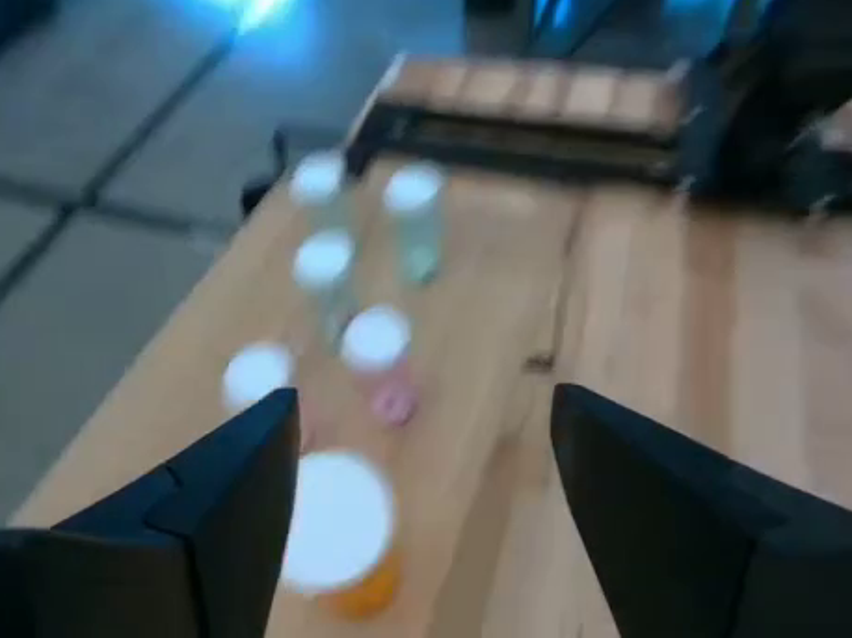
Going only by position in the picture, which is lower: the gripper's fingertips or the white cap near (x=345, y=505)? the white cap near (x=345, y=505)
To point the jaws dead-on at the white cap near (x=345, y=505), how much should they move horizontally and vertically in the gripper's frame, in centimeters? left 1.8 cm; down 7.6 cm
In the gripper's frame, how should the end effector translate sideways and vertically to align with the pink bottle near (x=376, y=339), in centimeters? left 0.7 cm; down 4.2 cm
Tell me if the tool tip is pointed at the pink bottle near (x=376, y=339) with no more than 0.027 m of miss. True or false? false
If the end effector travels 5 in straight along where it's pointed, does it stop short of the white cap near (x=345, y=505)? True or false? false
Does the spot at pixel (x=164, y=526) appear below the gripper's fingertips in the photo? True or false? true
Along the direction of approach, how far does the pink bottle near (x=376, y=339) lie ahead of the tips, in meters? about 0.134 m
